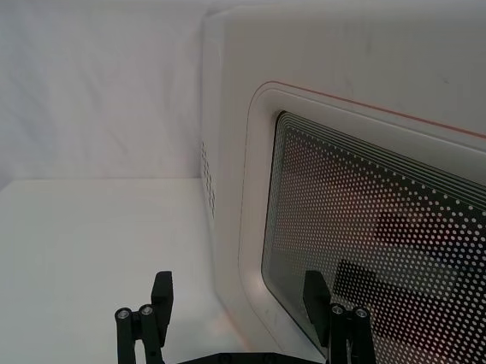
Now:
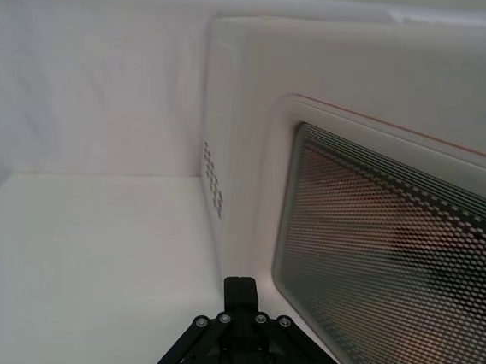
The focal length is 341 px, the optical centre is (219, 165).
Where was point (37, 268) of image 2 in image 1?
[31, 272]
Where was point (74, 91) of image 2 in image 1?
[70, 95]
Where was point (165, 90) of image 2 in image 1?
[161, 91]
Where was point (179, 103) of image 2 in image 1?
[176, 104]
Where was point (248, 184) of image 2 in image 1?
[235, 180]
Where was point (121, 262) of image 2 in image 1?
[116, 265]
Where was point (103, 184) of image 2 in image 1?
[102, 188]
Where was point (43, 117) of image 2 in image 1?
[41, 122]
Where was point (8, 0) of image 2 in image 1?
[2, 7]
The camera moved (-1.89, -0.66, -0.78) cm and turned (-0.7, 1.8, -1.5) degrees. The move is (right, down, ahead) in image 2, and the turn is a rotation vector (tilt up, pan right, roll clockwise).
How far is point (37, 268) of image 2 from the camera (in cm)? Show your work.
Match in image 1: (31, 272)
Lens distortion: small
Without the rotation = (31, 272) rotated by (0.7, -1.8, 1.5) degrees = (15, 264)
Parallax in x = 15 − 37 = -22 px
Pixels from centre = 15 − 219 = -204 px
Depth = (focal length × move right − pixels from centre × move ahead) ÷ parallax = (341 × (-1.89) − (-204) × (-0.78)) ÷ (-22) = (-644.49 − 159.12) ÷ (-22) = -803.61 ÷ (-22) = 36.5 cm
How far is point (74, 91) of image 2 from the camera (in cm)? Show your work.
Match in image 1: (70, 95)
Lens distortion: small
Without the rotation = (70, 95) rotated by (0.7, -1.8, 1.5) degrees = (59, 86)
Parallax in x = 59 − 74 = -15 px
Pixels from centre = 59 − 219 = -160 px
Depth = (focal length × move right − pixels from centre × move ahead) ÷ parallax = (341 × (-1.89) − (-160) × (-0.78)) ÷ (-15) = (-644.49 − 124.8) ÷ (-15) = -769.29 ÷ (-15) = 51.3 cm
